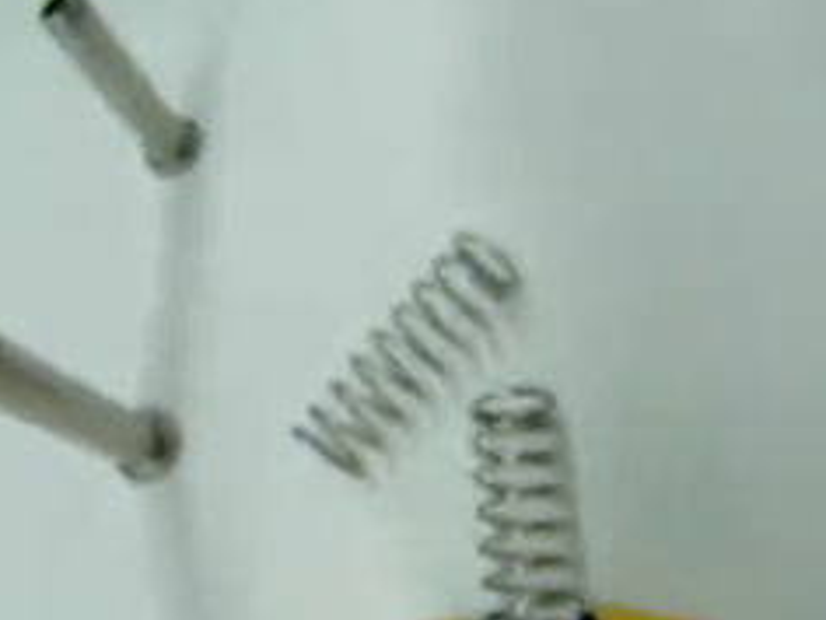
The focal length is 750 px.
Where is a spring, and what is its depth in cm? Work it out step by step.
Pixel: (519, 509)
Edge pixels: (481, 536), (579, 529)
Apparent size = √((579 − 481)² + (536 − 529)²) = 98 px
Real size ≈ 1.7 cm
Distance = focal length × real size ÷ apparent size = 750 × 1.7 ÷ 98 = 13.0 cm
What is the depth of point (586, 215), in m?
0.156
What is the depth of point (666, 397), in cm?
13.6
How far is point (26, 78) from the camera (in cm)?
20.8
